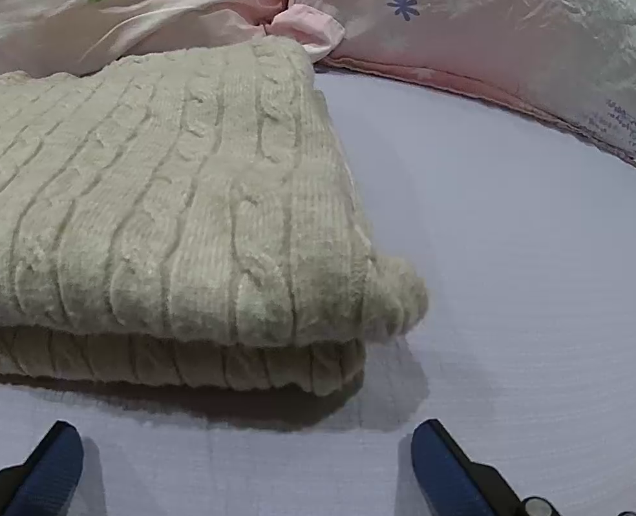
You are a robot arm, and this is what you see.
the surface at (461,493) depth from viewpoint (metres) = 0.083
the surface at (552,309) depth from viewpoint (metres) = 0.181
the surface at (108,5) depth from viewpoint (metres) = 0.255
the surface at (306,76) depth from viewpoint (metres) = 0.182
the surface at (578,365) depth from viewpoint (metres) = 0.161
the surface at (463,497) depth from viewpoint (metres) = 0.081
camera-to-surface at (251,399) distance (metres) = 0.125
